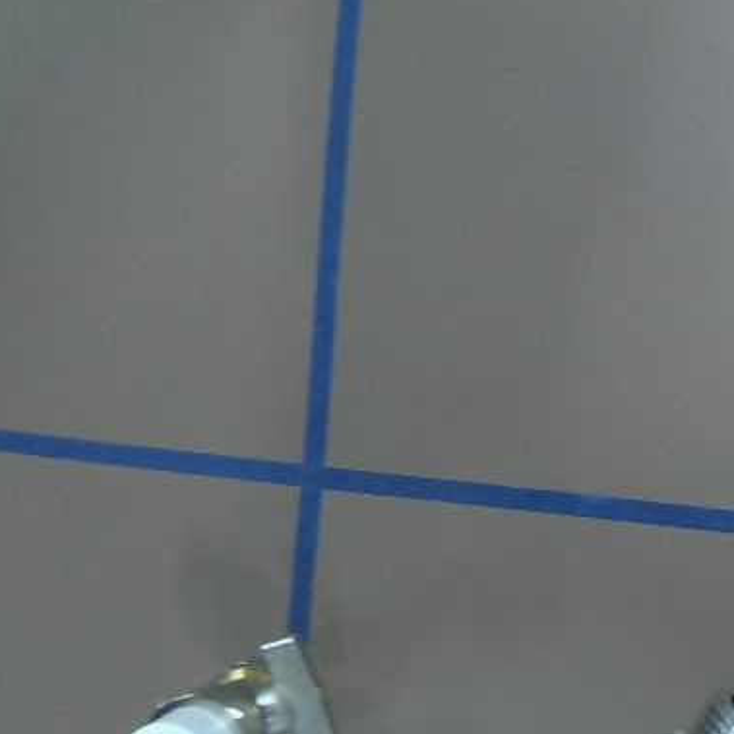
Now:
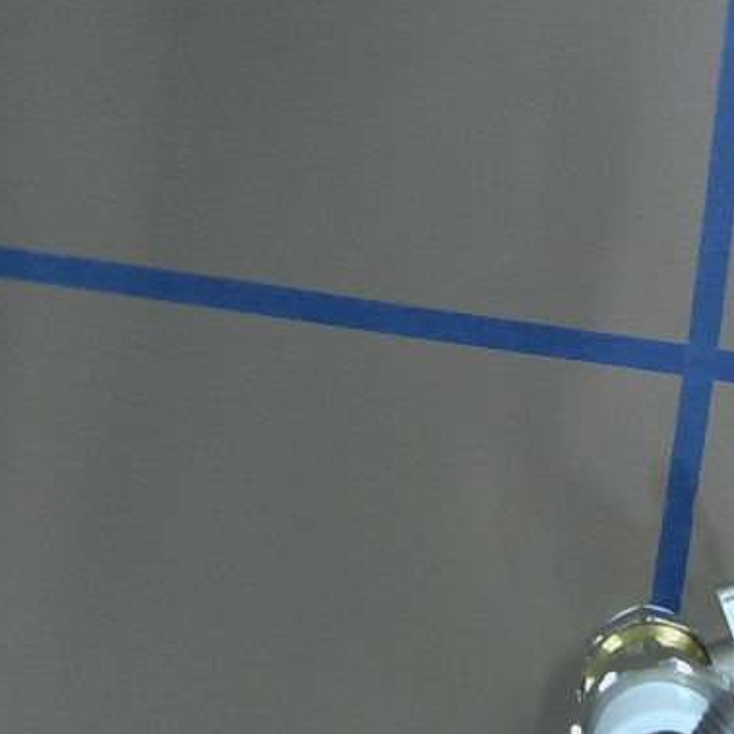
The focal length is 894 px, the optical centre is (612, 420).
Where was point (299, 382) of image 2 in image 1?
[38, 498]
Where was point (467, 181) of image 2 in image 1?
[148, 352]
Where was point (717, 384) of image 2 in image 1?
[325, 492]
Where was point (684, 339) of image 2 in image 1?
[300, 460]
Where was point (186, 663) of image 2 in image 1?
out of view
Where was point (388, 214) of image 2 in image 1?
[95, 377]
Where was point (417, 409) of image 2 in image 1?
[117, 515]
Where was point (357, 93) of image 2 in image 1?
[73, 294]
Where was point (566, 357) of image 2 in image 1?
[219, 474]
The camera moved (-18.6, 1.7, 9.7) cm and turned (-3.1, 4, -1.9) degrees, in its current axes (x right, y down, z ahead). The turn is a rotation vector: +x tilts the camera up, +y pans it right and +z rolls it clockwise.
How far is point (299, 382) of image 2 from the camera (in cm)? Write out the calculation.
Match in image 1: (38, 498)
Lens distortion: small
Without the rotation = (38, 498) rotated by (3.1, -4, 1.9) degrees = (-54, 431)
Shift in x = -54 − 299 = -353 px
Pixels from centre = -54 − 612 = -666 px
Depth = (focal length × move right − pixels from centre × move ahead) ÷ shift = (894 × (-18.6) − (-666) × 9.7) ÷ (-353) = (-16628.4 − (-6460.2)) ÷ (-353) = -10168.2 ÷ (-353) = 28.8 cm
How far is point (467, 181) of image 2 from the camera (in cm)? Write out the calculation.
Match in image 1: (148, 352)
Lens distortion: small
Without the rotation = (148, 352) rotated by (3.1, -4, 1.9) degrees = (66, 282)
Shift in x = 66 − 467 = -401 px
Pixels from centre = 66 − 612 = -546 px
Depth = (focal length × move right − pixels from centre × move ahead) ÷ shift = (894 × (-18.6) − (-546) × 9.7) ÷ (-401) = (-16628.4 − (-5296.2)) ÷ (-401) = -11332.2 ÷ (-401) = 28.3 cm
